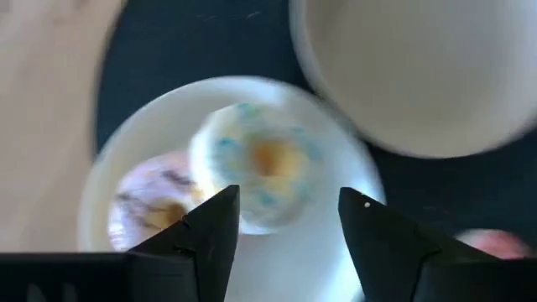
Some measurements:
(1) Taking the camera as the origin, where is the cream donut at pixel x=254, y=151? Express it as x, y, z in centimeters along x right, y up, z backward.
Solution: [-1.0, 0.1, -16.1]
